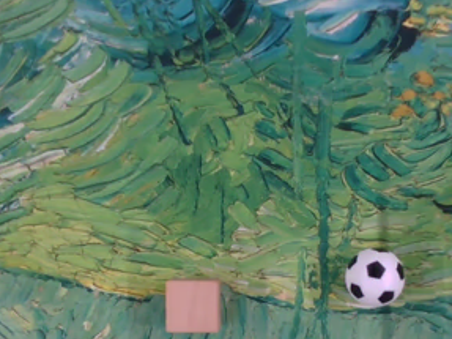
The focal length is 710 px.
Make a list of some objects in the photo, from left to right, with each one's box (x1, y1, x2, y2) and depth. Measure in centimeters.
- pink wooden cube: [165, 281, 220, 333], 41.8 cm
- black and white soccer ball: [345, 249, 405, 307], 41.3 cm

